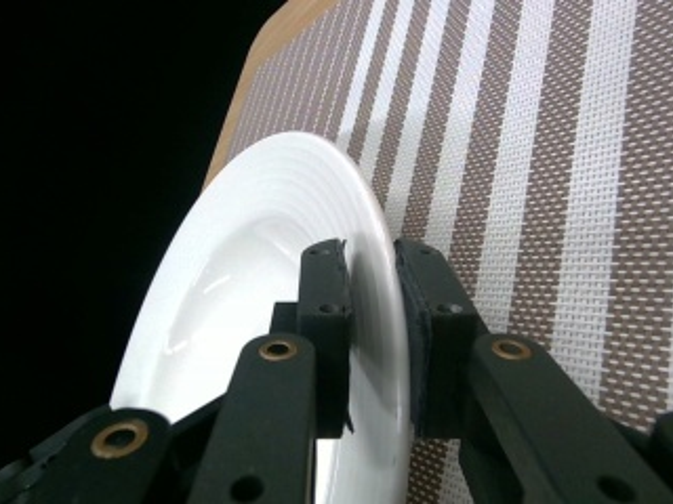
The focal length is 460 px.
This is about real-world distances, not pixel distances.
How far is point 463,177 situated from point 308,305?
0.09 metres

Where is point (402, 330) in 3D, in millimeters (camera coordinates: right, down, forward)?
(12, 14, 81)

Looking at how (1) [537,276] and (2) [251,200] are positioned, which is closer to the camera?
(1) [537,276]

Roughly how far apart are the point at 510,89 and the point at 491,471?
114mm

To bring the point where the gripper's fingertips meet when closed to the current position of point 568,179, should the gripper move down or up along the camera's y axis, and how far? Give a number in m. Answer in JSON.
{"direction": "up", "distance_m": 0.025}

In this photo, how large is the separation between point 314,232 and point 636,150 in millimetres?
92

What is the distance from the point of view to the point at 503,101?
14.0 centimetres

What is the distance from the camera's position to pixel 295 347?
0.228 ft

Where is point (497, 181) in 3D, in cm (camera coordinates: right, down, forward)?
(4.6, -2.0, 13.2)

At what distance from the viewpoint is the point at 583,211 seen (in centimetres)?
10.8

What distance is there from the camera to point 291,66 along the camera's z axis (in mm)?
296

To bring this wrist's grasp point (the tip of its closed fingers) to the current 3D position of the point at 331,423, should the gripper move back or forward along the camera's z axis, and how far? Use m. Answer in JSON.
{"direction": "back", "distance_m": 0.034}

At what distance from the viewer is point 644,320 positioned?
9.1cm

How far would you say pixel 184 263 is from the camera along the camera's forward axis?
23.0cm

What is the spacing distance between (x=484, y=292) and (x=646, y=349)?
1.59 inches

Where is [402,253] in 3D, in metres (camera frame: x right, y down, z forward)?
(0.014, 0.000, 0.096)

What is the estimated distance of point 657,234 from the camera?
94mm

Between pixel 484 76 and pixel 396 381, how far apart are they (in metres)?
0.11

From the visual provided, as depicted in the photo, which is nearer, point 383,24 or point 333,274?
point 333,274

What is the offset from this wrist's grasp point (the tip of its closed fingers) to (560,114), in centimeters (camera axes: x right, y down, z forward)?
(5.2, -4.3, 1.0)

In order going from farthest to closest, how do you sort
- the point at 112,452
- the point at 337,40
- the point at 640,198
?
1. the point at 337,40
2. the point at 640,198
3. the point at 112,452

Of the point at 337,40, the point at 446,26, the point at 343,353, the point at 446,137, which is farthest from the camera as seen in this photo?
the point at 337,40

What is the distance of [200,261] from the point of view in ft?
0.72

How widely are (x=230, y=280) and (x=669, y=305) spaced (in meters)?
0.17

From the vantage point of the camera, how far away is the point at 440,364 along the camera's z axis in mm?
74

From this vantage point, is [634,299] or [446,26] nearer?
[634,299]

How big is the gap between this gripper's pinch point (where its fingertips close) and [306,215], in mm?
55
